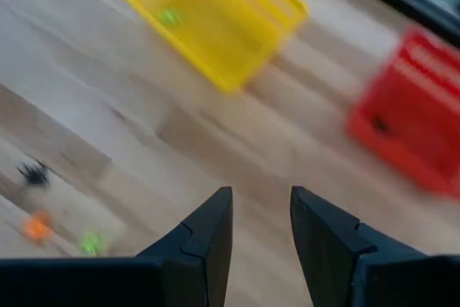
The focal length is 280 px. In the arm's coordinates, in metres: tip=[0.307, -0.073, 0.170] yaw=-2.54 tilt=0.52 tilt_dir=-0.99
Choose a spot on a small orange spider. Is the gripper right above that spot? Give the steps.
Small orange spider: at (36, 227)
Going straight down, the gripper lands at: (247, 196)
Gap right in the image: about -0.207 m
Gap up in the image: about -0.030 m
Image right, in the arm's axes = (cos(yaw), sin(yaw)) = (cos(-2.54), sin(-2.54)) = (-0.824, -0.566)
Image up, in the arm's axes = (-sin(yaw), cos(yaw)) = (0.566, -0.824)
Move = gap right * image right + gap up * image up = -0.207 * (-0.824, -0.566) + (-0.030) * (0.566, -0.824) = (0.154, 0.142) m
Goal = tip + move = (0.307, -0.073) + (0.154, 0.142) = (0.461, 0.069) m
Length of the move = sqrt(0.154^2 + 0.142^2) = 0.209 m
Lined up (within 0.02 m)? 0.209 >= 0.02, so no
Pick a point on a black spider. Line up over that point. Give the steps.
Black spider: at (34, 172)
Going straight down, the gripper lands at: (247, 196)
Gap right in the image: about -0.214 m
Gap up in the image: about 0.023 m
Image right, in the arm's axes = (cos(yaw), sin(yaw)) = (cos(-2.54), sin(-2.54)) = (-0.824, -0.566)
Image up, in the arm's axes = (-sin(yaw), cos(yaw)) = (0.566, -0.824)
Move = gap right * image right + gap up * image up = -0.214 * (-0.824, -0.566) + 0.023 * (0.566, -0.824) = (0.189, 0.102) m
Goal = tip + move = (0.307, -0.073) + (0.189, 0.102) = (0.496, 0.029) m
Length of the move = sqrt(0.189^2 + 0.102^2) = 0.215 m
Lined up before the move (within 0.02 m)? 0.215 >= 0.02, so no
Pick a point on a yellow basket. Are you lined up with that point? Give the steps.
Yellow basket: at (226, 27)
Going straight down, the gripper lands at: (247, 196)
Gap right in the image: about -0.023 m
Gap up in the image: about 0.184 m
Image right, in the arm's axes = (cos(yaw), sin(yaw)) = (cos(-2.54), sin(-2.54)) = (-0.824, -0.566)
Image up, in the arm's axes = (-sin(yaw), cos(yaw)) = (0.566, -0.824)
Move = gap right * image right + gap up * image up = -0.023 * (-0.824, -0.566) + 0.184 * (0.566, -0.824) = (0.123, -0.139) m
Goal = tip + move = (0.307, -0.073) + (0.123, -0.139) = (0.430, -0.212) m
Length of the move = sqrt(0.123^2 + (-0.139)^2) = 0.186 m
Lined up (within 0.02 m)? 0.186 >= 0.02, so no
